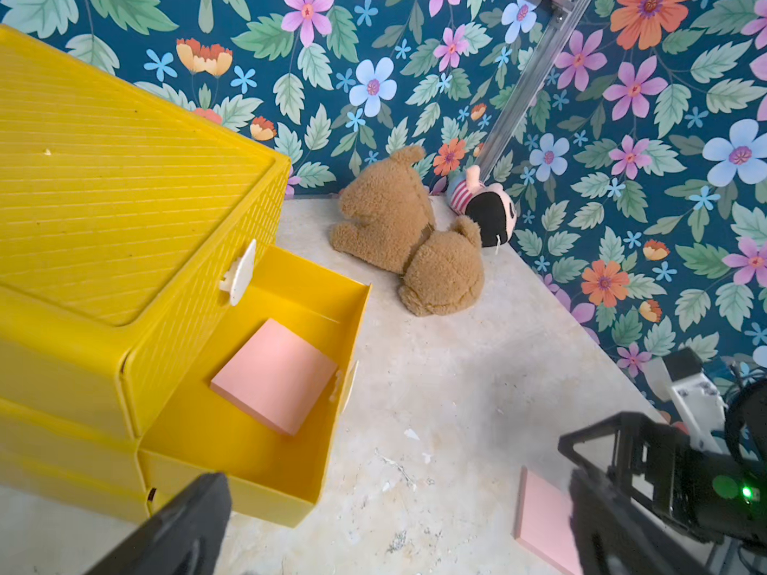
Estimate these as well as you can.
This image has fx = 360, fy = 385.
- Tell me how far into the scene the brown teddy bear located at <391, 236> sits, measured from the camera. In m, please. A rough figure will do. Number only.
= 0.51
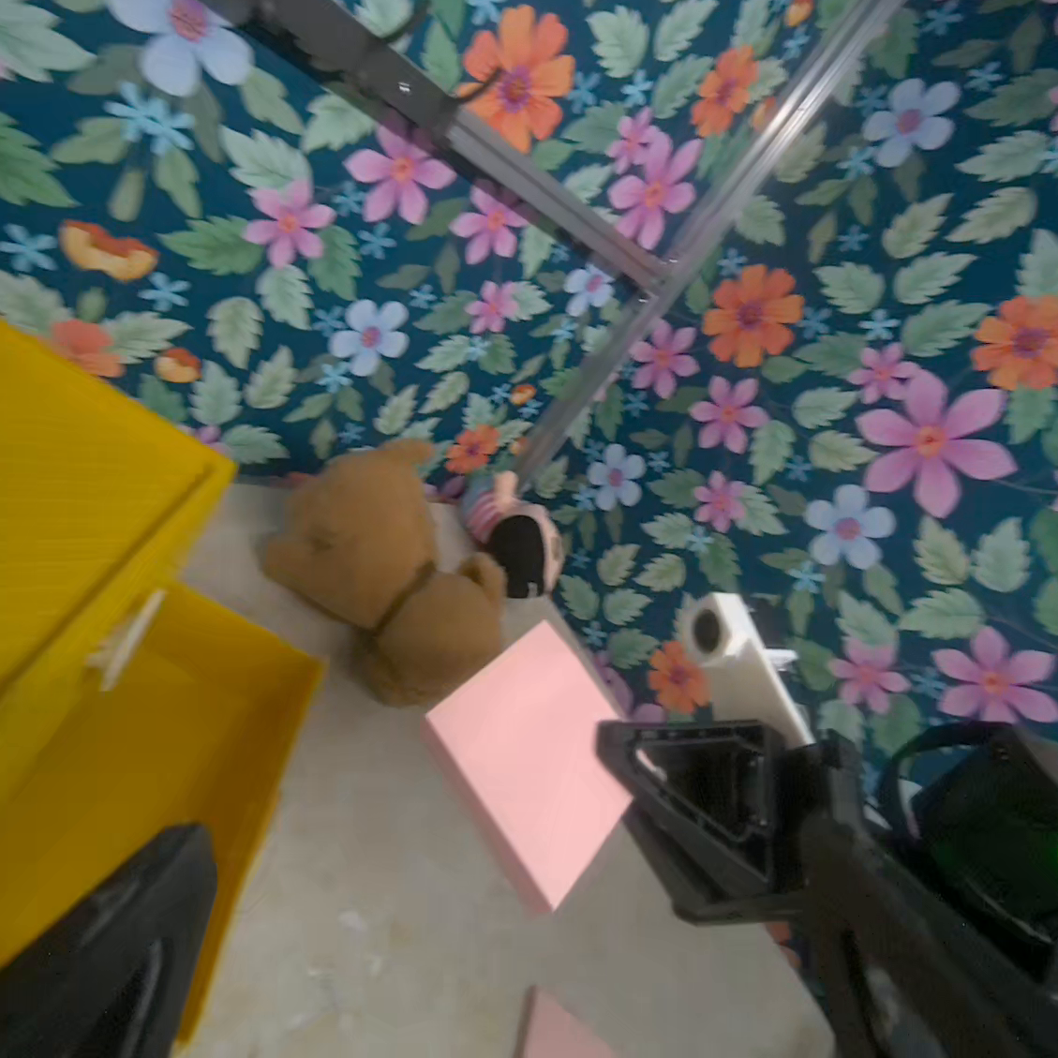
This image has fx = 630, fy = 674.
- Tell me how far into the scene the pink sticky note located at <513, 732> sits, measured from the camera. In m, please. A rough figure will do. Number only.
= 0.24
